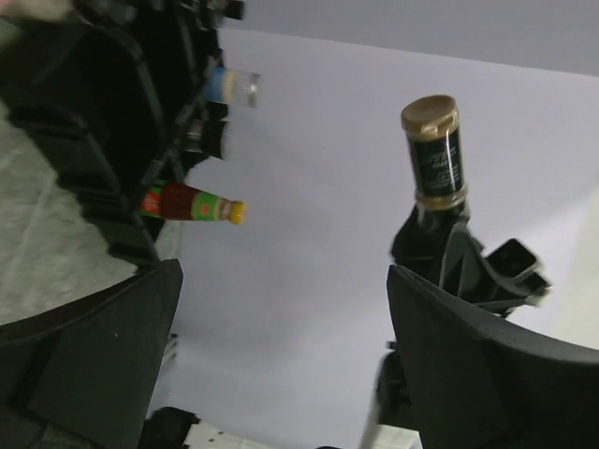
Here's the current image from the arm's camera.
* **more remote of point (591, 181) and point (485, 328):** point (591, 181)
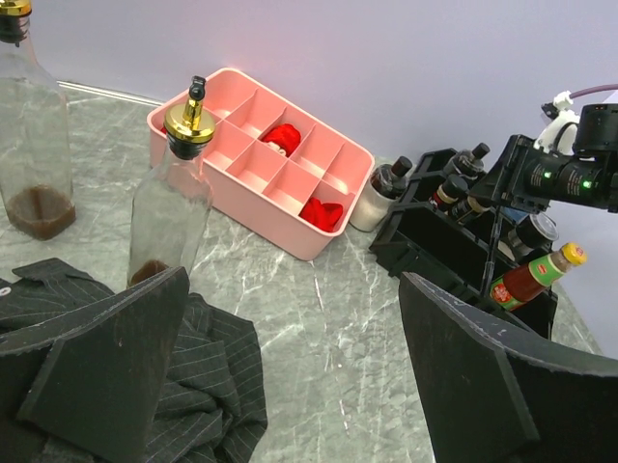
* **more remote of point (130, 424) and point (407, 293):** point (407, 293)
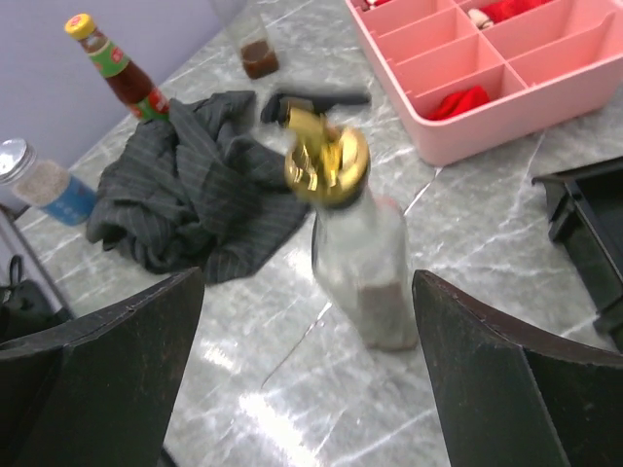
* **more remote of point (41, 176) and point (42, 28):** point (42, 28)
